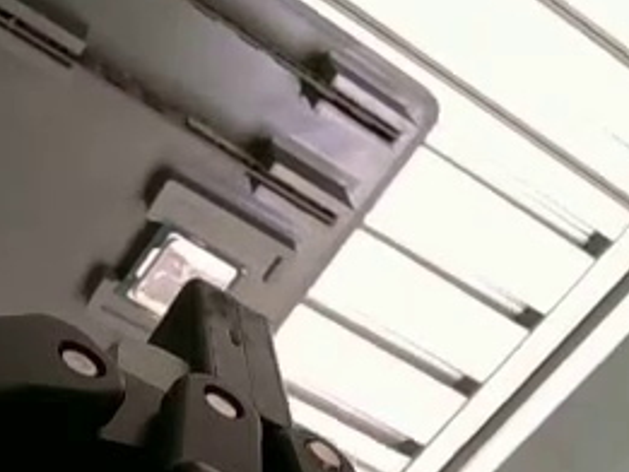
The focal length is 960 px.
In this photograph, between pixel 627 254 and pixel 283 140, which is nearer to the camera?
pixel 283 140

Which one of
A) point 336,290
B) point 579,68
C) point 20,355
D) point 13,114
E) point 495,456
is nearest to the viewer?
point 20,355

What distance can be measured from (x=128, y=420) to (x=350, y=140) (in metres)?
0.252

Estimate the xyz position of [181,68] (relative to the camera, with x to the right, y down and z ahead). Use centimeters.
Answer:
(-4.7, -5.8, 33.8)

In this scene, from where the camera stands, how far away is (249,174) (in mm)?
354

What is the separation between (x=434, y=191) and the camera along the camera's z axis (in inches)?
14.97

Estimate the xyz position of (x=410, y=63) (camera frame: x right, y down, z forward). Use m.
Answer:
(0.033, -0.060, 0.358)

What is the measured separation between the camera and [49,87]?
33.4 centimetres

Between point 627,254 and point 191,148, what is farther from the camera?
point 627,254

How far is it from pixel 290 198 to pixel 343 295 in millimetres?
57

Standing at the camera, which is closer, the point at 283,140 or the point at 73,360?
the point at 73,360

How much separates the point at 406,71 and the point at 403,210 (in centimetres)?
5.4

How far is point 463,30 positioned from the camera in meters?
0.356

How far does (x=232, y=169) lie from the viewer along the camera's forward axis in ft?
1.163

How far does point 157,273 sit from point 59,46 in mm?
91

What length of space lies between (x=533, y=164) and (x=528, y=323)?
7.1cm

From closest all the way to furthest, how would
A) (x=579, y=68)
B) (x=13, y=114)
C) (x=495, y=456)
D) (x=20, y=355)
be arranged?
(x=20, y=355)
(x=13, y=114)
(x=579, y=68)
(x=495, y=456)

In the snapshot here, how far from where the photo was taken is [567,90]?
0.371m

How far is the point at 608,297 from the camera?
1.363 ft

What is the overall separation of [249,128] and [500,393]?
0.167 metres

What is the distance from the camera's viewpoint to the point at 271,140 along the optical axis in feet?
1.153

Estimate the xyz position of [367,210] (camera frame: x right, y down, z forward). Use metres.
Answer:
(0.019, -0.009, 0.372)

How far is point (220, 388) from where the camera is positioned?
0.123 m
